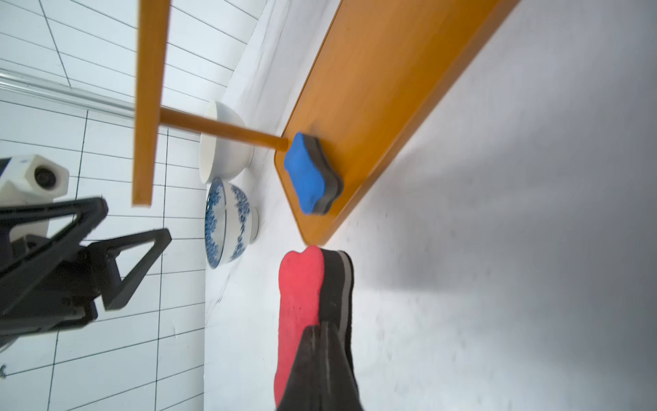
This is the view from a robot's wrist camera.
Say the depth of the spot at pixel (308, 122). A rough figure will do. Answer in a sentence.
The distance from the camera to the spot at pixel (308, 122) is 238 millimetres.
distance from camera to the spot at pixel (326, 332)? A rough figure will do. Tell me briefly.
The depth of the spot at pixel (326, 332) is 84 millimetres.
Say which is nearer to the lens: the spot at pixel (118, 156) or the spot at pixel (507, 257). Answer in a sentence.
Out of the spot at pixel (118, 156) and the spot at pixel (507, 257), closest to the camera is the spot at pixel (507, 257).
Which one is more in the foreground, the spot at pixel (475, 360) or the spot at pixel (384, 221)? Answer in a sentence.
Of the spot at pixel (475, 360) and the spot at pixel (384, 221), the camera is closer to the spot at pixel (475, 360).
